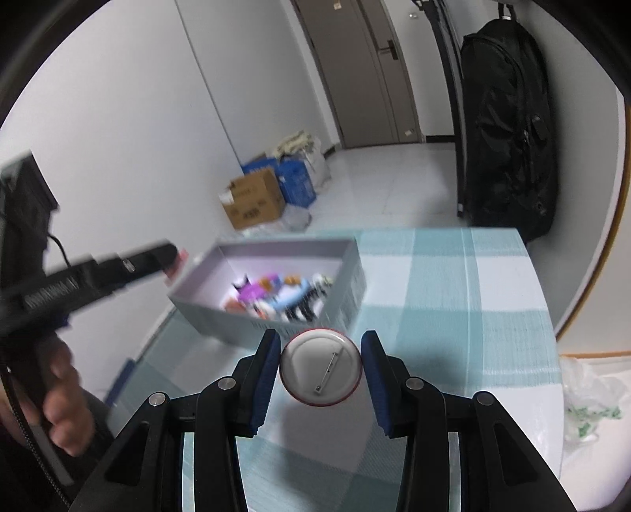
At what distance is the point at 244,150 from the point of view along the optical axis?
125.6cm

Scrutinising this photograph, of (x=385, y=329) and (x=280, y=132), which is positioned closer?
(x=385, y=329)

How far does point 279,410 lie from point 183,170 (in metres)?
1.13

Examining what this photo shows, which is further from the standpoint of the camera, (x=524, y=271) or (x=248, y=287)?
(x=248, y=287)

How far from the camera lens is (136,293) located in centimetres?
78.5

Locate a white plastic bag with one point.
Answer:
[587,401]

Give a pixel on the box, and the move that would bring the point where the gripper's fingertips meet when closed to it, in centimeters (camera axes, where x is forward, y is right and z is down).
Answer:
[352,275], offset (7.1, 2.5, -3.5)

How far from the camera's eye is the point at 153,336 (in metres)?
0.84

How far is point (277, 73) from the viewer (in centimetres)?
139.3

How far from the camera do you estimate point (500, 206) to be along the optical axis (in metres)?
0.33

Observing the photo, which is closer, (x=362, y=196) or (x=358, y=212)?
(x=358, y=212)

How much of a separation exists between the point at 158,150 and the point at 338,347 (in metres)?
1.13

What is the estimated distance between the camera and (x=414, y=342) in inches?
7.06

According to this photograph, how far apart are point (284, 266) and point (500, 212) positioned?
1.229ft

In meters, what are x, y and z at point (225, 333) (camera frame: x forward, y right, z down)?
(0.214, -0.091, 0.057)

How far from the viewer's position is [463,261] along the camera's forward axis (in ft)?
0.74

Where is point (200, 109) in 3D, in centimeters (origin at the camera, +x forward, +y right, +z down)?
(91.6, -61.7, -83.6)

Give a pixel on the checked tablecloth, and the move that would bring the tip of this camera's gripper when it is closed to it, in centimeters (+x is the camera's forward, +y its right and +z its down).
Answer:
[453,299], offset (6.7, 11.8, -1.3)

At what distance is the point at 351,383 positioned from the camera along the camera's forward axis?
0.11 m

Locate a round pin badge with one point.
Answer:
(320,368)

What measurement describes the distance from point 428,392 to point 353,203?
1.34 meters
